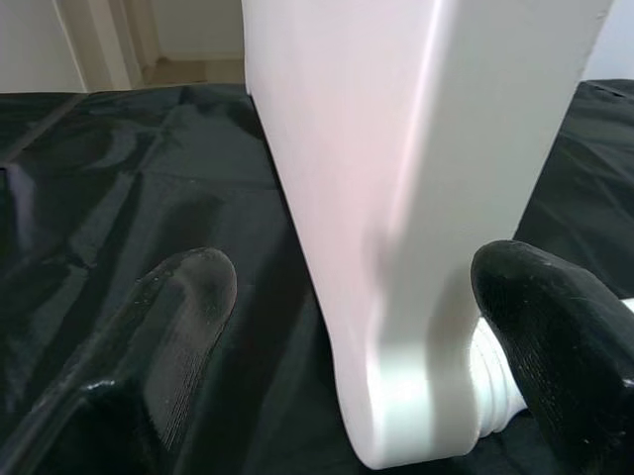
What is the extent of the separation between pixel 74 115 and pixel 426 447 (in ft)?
1.529

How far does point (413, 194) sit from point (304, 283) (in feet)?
0.384

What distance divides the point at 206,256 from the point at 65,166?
0.968 ft

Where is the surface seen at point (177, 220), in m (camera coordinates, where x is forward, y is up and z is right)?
(0.255, 0.012, -0.091)

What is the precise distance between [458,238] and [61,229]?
0.239 meters

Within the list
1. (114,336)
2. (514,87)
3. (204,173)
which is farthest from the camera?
(204,173)

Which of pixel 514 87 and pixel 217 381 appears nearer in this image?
pixel 514 87

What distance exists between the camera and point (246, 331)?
0.182 metres

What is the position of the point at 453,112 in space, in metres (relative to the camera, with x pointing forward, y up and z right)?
(0.091, 0.029, 0.030)

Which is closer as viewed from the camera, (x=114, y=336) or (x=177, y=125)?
(x=114, y=336)

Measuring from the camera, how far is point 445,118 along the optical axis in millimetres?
92

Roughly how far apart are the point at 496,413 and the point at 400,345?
44 mm

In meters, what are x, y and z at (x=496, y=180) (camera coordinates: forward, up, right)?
(0.101, 0.015, 0.045)

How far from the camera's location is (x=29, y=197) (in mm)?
277

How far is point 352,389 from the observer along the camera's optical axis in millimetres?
153

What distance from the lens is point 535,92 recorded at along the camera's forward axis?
90 mm

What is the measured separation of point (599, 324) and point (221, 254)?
78mm

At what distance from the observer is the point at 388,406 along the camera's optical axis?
0.449ft

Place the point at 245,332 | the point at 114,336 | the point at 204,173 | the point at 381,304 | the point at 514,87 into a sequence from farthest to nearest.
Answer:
the point at 204,173
the point at 245,332
the point at 381,304
the point at 514,87
the point at 114,336

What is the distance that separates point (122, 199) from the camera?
27.6 centimetres

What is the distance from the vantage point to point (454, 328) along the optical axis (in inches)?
5.11

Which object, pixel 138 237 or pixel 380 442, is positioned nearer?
pixel 380 442

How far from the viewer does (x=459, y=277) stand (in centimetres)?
11.8
